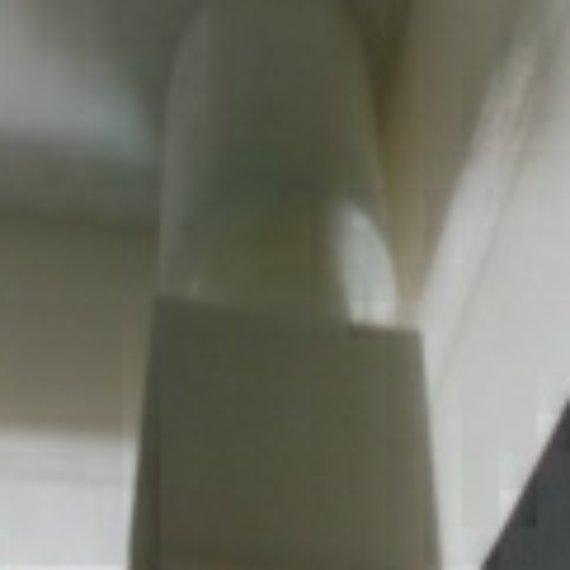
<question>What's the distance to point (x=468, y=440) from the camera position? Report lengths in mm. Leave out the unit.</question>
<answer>120</answer>
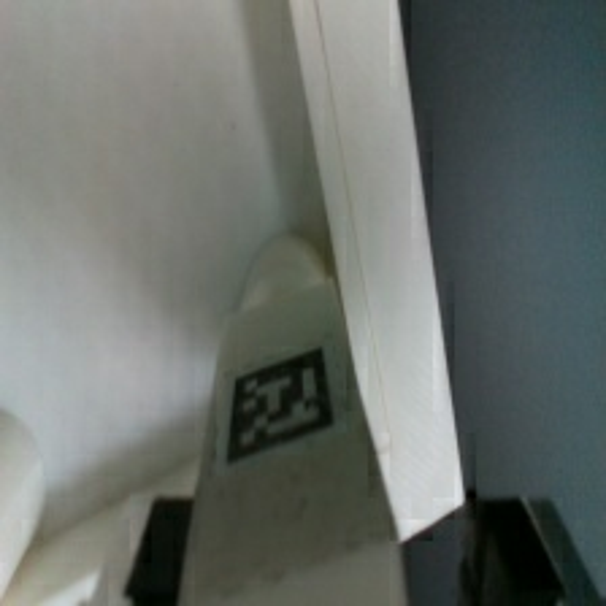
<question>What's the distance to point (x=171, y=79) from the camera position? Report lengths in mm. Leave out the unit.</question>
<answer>135</answer>
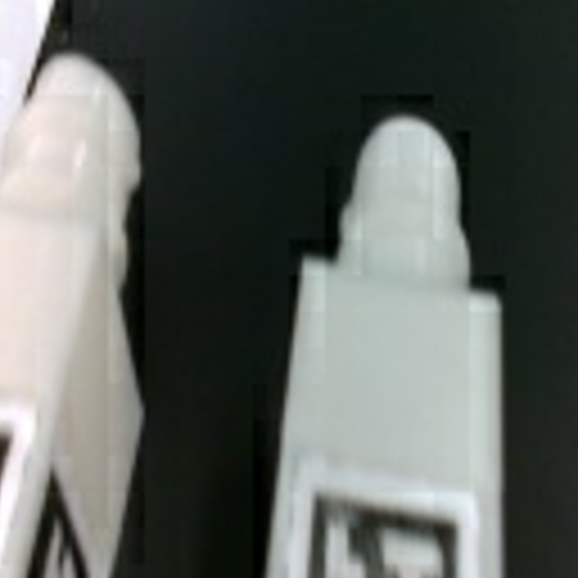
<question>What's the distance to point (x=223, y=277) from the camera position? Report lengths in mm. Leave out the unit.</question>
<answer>148</answer>
